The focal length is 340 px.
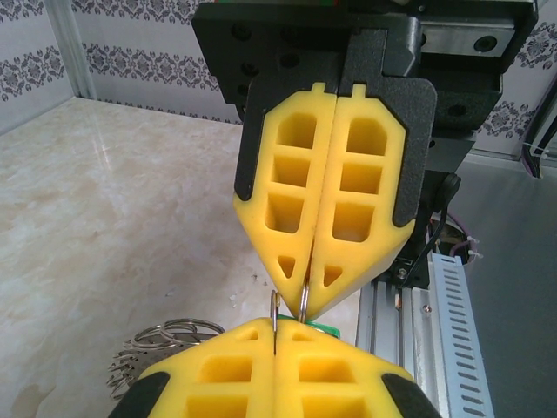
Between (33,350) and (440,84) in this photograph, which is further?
(33,350)

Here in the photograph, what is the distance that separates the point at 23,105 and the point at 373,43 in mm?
870

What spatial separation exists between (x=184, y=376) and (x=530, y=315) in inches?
18.53

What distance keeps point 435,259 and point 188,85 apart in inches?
25.26

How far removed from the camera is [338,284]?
9.2 cm

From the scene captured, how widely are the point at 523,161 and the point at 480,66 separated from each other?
2.247ft

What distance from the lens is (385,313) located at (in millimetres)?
392

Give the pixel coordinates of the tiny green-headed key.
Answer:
(326, 329)

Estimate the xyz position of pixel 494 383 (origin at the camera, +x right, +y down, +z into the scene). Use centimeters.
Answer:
(21.9, 16.9, 33.4)

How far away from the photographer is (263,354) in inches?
2.82

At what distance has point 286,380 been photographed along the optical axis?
6.2cm

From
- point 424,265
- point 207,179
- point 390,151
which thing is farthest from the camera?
point 207,179

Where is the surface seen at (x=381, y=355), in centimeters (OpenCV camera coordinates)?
(11.3, 14.9, 35.2)

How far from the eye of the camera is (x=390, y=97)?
91mm

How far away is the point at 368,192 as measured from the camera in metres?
0.098

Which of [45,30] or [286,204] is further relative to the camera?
[45,30]

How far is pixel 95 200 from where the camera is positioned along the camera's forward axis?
52.0 centimetres

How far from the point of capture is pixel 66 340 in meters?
0.346
